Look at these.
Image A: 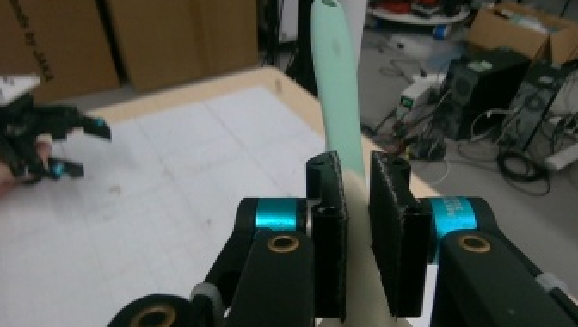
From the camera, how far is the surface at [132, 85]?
approx. 2.01 meters
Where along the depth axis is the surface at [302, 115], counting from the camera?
approx. 0.75 meters
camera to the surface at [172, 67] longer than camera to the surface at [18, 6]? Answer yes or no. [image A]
yes
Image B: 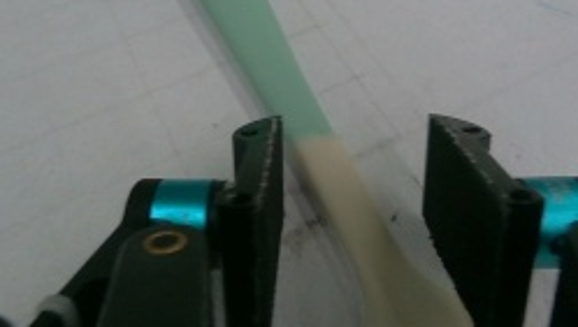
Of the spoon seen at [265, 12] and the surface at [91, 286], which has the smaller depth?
the surface at [91, 286]
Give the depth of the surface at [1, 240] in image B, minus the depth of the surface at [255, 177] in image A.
-0.48 meters
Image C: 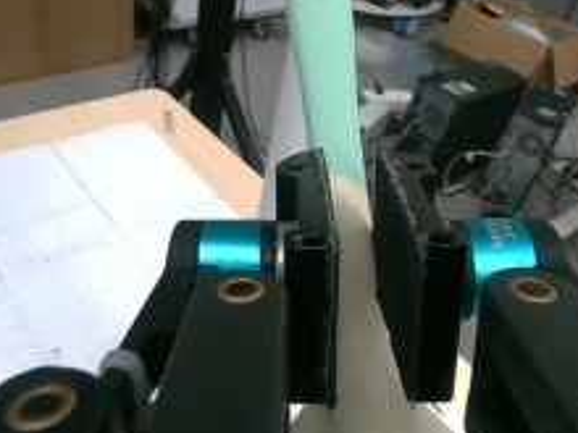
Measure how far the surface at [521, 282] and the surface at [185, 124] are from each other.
approx. 0.80 meters
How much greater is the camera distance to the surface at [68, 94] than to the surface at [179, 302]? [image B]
approx. 0.06 meters
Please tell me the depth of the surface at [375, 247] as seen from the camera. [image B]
approx. 0.11 meters
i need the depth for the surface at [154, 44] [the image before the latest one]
approx. 0.13 meters
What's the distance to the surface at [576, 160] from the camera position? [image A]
approx. 1.65 meters
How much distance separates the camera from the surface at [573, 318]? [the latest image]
approx. 0.06 meters
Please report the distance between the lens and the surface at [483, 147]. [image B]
approx. 0.08 meters
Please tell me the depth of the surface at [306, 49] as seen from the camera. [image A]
approx. 1.51 meters
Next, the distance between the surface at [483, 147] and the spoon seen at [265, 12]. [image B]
approx. 0.07 meters
